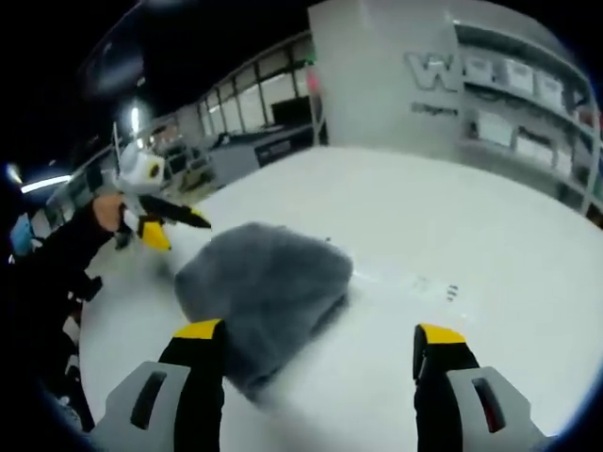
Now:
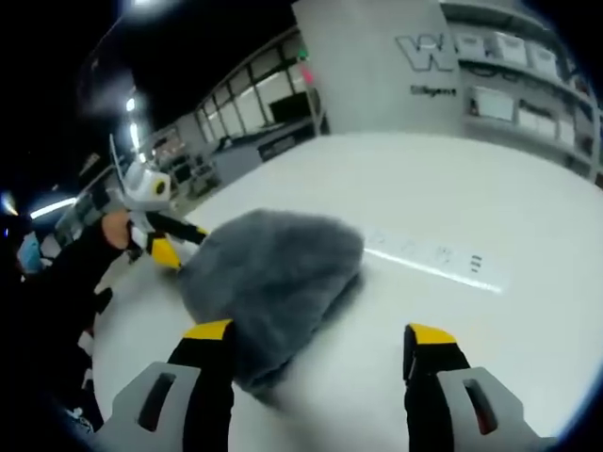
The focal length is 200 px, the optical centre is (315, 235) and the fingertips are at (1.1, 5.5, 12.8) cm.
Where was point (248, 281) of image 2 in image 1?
[243, 291]
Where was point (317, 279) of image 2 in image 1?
[307, 297]
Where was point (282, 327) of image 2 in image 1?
[273, 336]
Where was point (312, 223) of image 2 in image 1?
[305, 245]
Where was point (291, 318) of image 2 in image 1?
[282, 330]
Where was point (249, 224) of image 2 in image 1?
[245, 237]
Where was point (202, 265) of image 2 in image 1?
[198, 271]
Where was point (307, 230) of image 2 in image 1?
[301, 251]
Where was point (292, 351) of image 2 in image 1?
[283, 360]
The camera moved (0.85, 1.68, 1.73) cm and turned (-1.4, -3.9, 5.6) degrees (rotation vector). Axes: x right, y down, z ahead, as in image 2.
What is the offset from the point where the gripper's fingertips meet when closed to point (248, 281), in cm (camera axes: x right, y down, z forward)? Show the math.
In image 1: (243, 291)
Lens distortion: too large to triangulate
Estimated depth ≈ 16.4 cm
Right of the camera ≈ -5.8 cm
Down from the camera ≈ 4.0 cm
Offset = (right, down, depth) - fingertips = (-5.8, 4.0, 16.4) - (1.1, 5.5, 12.8) = (-6.9, -1.5, 3.6) cm
Between the fingers? no
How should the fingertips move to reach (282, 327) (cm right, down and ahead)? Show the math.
In image 1: (273, 336)
Lens distortion: too large to triangulate
Estimated depth ≈ 13.6 cm
Right of the camera ≈ -2.4 cm
Down from the camera ≈ 6.8 cm
Offset = (right, down, depth) - fingertips = (-2.4, 6.8, 13.6) - (1.1, 5.5, 12.8) = (-3.5, 1.3, 0.8) cm
Between the fingers? maybe
